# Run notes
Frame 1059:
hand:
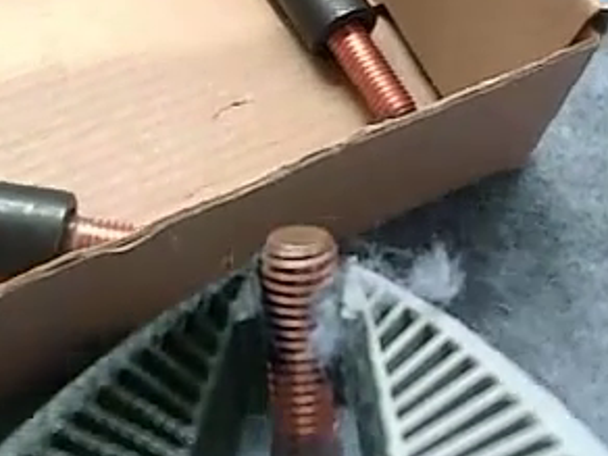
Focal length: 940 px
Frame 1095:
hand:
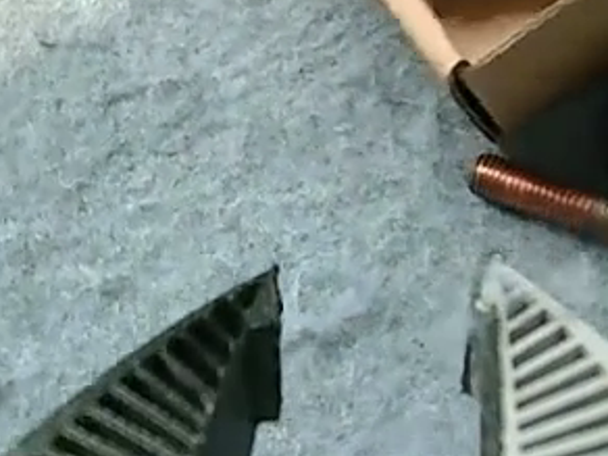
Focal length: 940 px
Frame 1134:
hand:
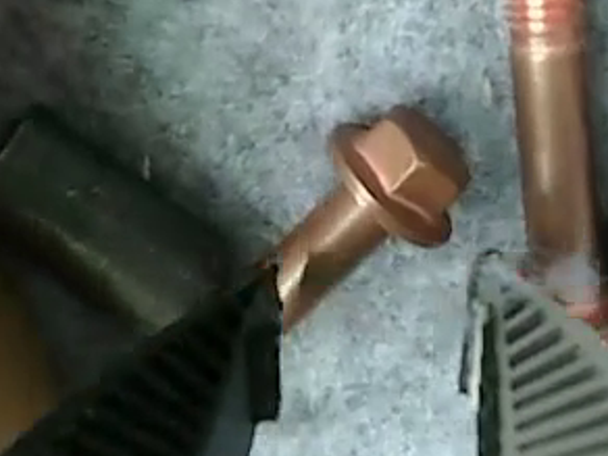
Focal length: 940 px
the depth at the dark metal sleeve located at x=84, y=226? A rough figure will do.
0.12 m.

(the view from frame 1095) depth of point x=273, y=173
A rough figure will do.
0.22 m.

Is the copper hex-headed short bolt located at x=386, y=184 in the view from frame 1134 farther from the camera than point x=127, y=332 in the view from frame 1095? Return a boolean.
False

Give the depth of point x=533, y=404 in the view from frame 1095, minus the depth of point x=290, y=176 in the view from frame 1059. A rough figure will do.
-0.06 m.

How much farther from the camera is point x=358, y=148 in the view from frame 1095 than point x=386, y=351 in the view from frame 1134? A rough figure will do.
0.06 m.

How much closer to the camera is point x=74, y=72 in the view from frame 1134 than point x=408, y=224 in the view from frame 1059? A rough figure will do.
0.09 m.

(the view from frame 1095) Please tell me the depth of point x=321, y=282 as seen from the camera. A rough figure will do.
0.21 m.

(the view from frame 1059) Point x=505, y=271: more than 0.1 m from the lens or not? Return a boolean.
True

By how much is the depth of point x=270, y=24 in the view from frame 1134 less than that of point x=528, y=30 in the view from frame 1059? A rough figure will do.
0.07 m.

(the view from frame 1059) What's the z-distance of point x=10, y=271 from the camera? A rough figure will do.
0.18 m.

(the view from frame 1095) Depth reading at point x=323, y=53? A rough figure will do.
0.22 m.

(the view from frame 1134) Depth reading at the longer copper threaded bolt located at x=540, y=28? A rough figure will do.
0.11 m.

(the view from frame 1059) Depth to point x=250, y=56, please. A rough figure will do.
0.23 m.

